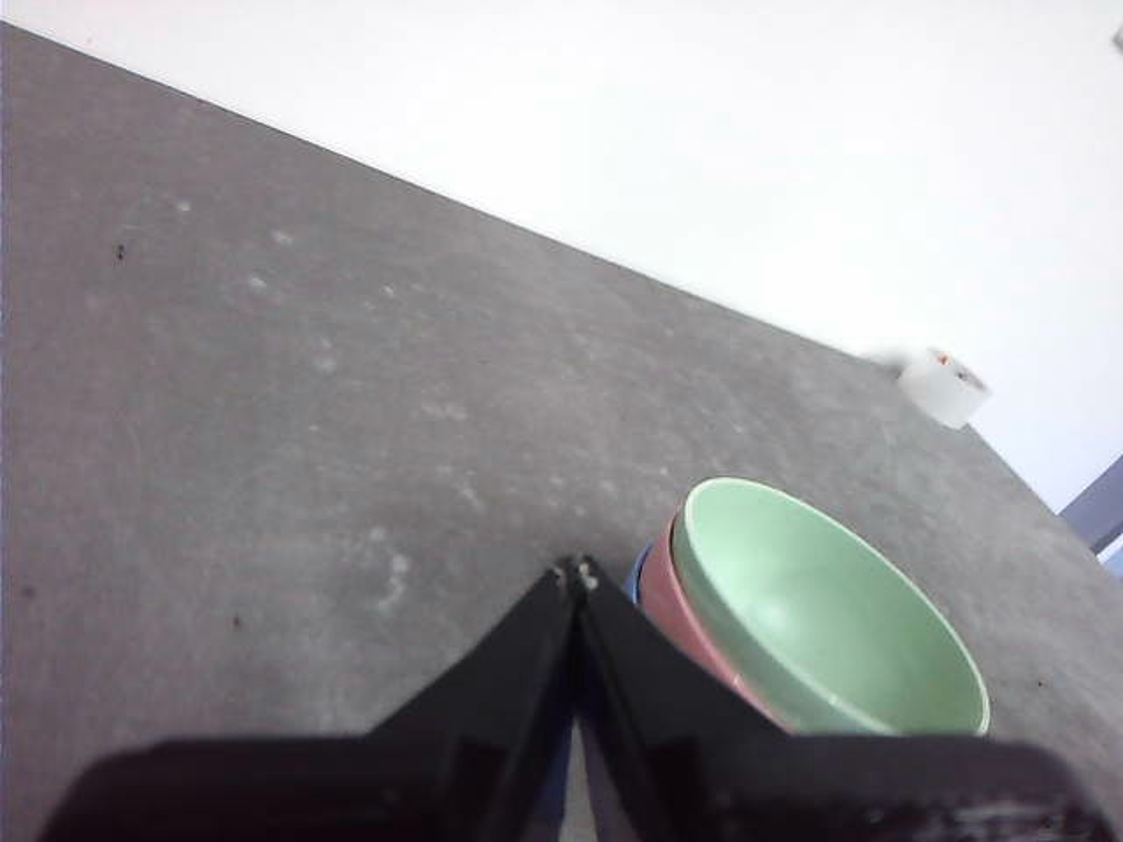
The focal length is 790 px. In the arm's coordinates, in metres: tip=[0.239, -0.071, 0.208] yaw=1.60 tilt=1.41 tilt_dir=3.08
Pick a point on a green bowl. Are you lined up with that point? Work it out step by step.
Green bowl: pixel (823, 614)
Going straight down, the gripper lands: below the image
Gap right in the image ≈ 0.214 m
Gap up in the image ≈ 0.206 m
Image right, in the arm's axes = (cos(yaw), sin(yaw)) = (cos(1.60), sin(1.60)) = (-0.029, 1.000)
Image up, in the arm's axes = (-sin(yaw), cos(yaw)) = (-1.000, -0.029)
Move = gap right × image right + gap up × image up = 0.214 × (-0.029, 1.000) + 0.206 × (-1.000, -0.029) = (-0.212, 0.208) m
Goal = tip + move = (0.239, -0.071) + (-0.212, 0.208) = (0.027, 0.137) m
Length of the move = √((-0.212)² + 0.208²) = 0.297 m
Lined up (within 0.02 m)? 0.297 ≥ 0.02, so no
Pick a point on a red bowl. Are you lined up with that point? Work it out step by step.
Red bowl: pixel (688, 618)
Going straight down, the gripper lands: below the image
Gap right in the image ≈ 0.103 m
Gap up in the image ≈ 0.127 m
Image right, in the arm's axes = (cos(yaw), sin(yaw)) = (cos(1.60), sin(1.60)) = (-0.029, 1.000)
Image up, in the arm's axes = (-sin(yaw), cos(yaw)) = (-1.000, -0.029)
Move = gap right × image right + gap up × image up = 0.103 × (-0.029, 1.000) + 0.127 × (-1.000, -0.029) = (-0.130, 0.099) m
Goal = tip + move = (0.239, -0.071) + (-0.130, 0.099) = (0.109, 0.028) m
Length of the move = √((-0.130)² + 0.099²) = 0.163 m
Lined up (within 0.02 m)? 0.163 ≥ 0.02, so no
